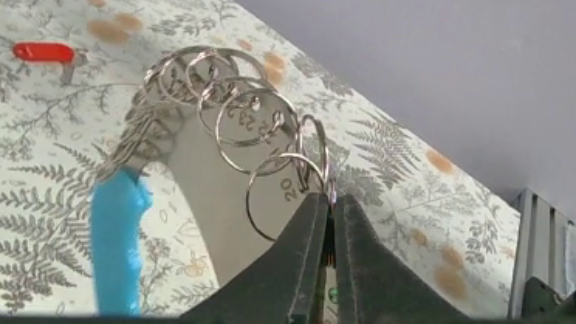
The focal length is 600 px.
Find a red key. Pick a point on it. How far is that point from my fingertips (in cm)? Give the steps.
Where the fingertips would meet: pixel (327, 204), depth ≈ 14.9 cm
Red key: pixel (31, 51), depth ≈ 49.4 cm
Ahead = object depth - fingertip depth = 49.4 - 14.9 = 34.5 cm
Right of the fingertips ≈ -25.3 cm
Down from the fingertips ≈ -8.2 cm
Straight-line distance = sqrt(ahead^2 + right^2 + down^2) = sqrt(34.5^2 + (-25.3)^2 + (-8.2)^2) = 43.6 cm
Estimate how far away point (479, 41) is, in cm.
79.2
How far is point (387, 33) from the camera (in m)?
0.827
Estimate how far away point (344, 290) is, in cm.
8.8
